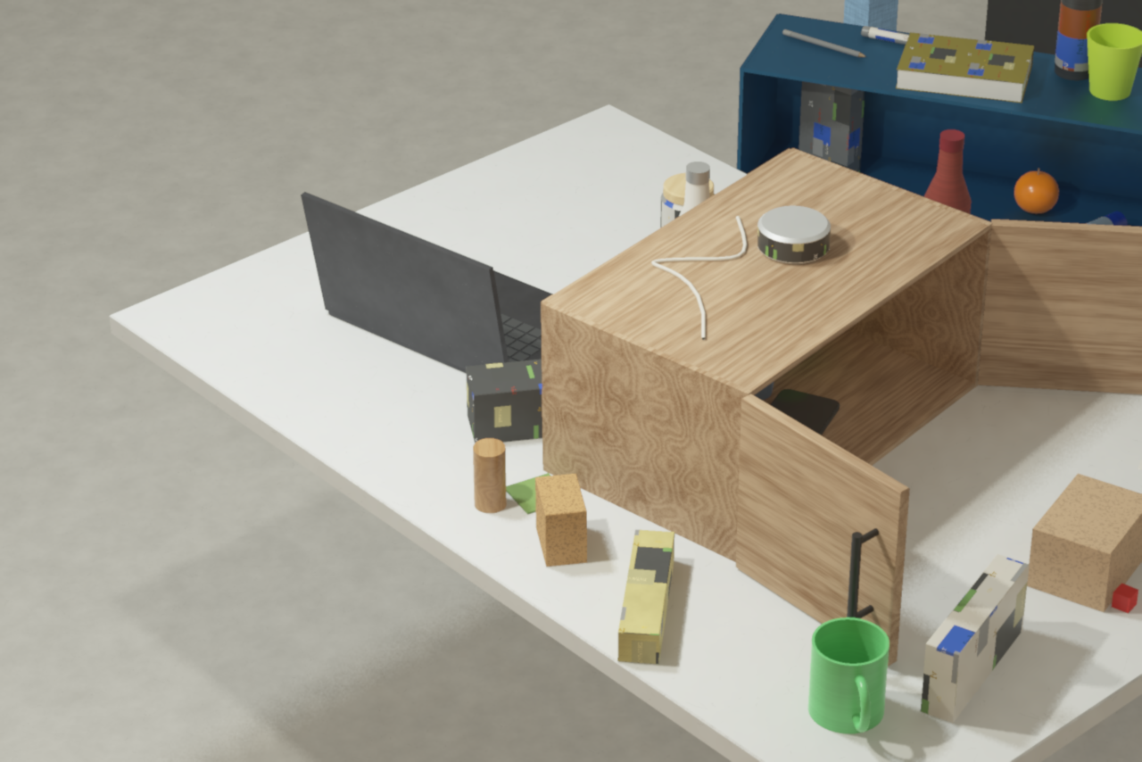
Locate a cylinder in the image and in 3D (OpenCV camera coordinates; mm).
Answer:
(489, 476), at (-94, 109, 3298)

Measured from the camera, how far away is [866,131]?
14.727 ft

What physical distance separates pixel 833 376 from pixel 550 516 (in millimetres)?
522

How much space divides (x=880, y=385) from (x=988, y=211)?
2.929ft

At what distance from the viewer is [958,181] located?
11.917 ft

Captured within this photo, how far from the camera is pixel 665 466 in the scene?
325.4cm

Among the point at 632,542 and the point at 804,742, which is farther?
the point at 632,542

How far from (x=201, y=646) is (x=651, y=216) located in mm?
1127

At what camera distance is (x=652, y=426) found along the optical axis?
10.629 feet

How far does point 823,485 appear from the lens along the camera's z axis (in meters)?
3.054

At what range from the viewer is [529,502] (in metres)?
3.339

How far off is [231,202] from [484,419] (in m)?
2.395

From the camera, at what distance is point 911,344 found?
3.586 meters

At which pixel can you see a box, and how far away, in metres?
(974, 638), 2.990 metres

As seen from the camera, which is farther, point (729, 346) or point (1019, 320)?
point (1019, 320)

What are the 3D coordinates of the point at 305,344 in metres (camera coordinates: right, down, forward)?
(-0.335, -0.046, 3.635)

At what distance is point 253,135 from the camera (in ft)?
19.545

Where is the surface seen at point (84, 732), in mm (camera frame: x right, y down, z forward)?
(-736, 531, 4351)

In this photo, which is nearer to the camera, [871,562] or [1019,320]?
[871,562]
